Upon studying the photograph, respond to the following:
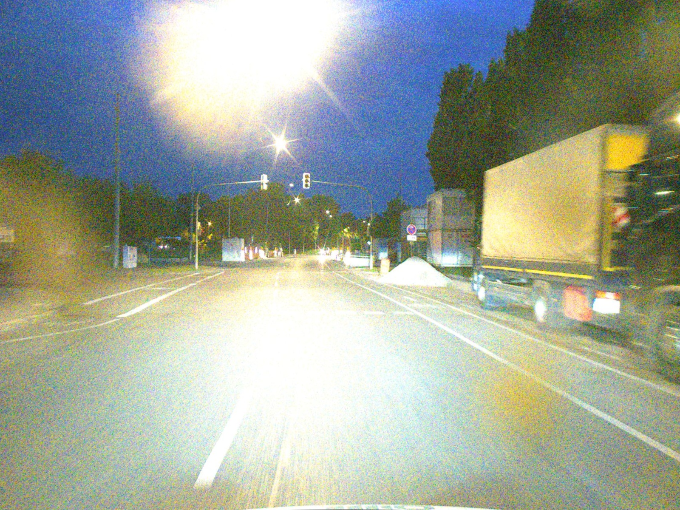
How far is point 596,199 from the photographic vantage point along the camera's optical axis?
11.7 m

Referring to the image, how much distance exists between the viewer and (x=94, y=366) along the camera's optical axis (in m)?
9.32

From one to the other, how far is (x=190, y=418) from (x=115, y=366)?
316 cm

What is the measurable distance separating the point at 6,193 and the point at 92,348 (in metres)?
30.2

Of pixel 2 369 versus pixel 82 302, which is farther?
pixel 82 302

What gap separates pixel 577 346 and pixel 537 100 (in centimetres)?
2290

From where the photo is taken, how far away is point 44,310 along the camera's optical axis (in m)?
17.1

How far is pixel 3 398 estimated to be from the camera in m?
7.30

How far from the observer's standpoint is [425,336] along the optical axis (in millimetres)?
12357

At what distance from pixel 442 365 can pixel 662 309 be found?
10.1 feet

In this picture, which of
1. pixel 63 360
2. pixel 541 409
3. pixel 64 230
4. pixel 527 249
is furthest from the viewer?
pixel 64 230

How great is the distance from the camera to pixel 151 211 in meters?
55.5

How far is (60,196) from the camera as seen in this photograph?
39087 millimetres

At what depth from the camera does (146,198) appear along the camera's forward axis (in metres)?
54.2

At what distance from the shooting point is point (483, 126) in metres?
40.3

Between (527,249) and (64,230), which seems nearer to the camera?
(527,249)

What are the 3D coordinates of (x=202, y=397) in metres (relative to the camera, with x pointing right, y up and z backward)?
(-1.47, -1.45, -7.35)

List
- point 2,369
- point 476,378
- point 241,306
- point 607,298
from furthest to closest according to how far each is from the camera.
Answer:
point 241,306, point 607,298, point 2,369, point 476,378

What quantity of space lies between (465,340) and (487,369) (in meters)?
3.02

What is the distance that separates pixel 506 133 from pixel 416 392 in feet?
108

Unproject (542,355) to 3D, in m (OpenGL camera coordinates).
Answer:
(3.07, -1.45, -10.36)

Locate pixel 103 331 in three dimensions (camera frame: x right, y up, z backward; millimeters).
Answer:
(-4518, -1400, -13156)
